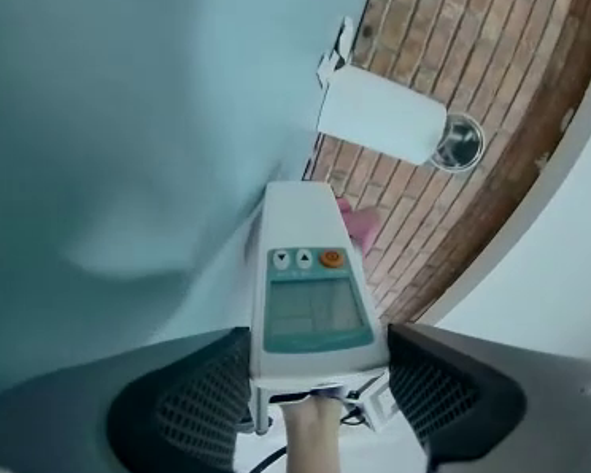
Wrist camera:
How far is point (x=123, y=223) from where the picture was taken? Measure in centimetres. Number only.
6.9
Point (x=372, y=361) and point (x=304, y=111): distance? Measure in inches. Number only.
11.1
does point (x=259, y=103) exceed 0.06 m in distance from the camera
yes
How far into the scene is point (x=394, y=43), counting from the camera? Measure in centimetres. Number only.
44.7
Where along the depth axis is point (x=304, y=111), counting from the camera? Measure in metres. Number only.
0.278
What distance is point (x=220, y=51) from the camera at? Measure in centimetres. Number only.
7.5
